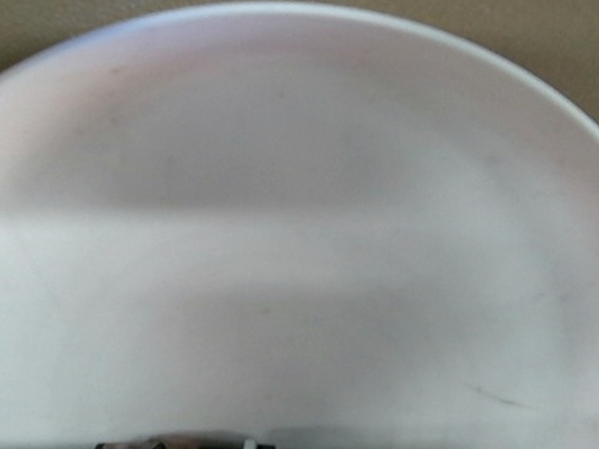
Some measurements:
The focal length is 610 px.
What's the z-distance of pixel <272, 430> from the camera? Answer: 0.138 meters
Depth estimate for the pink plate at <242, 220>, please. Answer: 0.123 meters
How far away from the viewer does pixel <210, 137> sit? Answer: 0.117 meters
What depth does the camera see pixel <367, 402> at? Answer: 0.137 meters
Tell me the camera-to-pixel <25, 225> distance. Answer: 0.118 meters
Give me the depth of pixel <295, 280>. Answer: 0.127 meters
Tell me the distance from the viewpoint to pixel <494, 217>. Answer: 0.125 meters
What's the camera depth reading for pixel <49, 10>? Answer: 0.112 meters
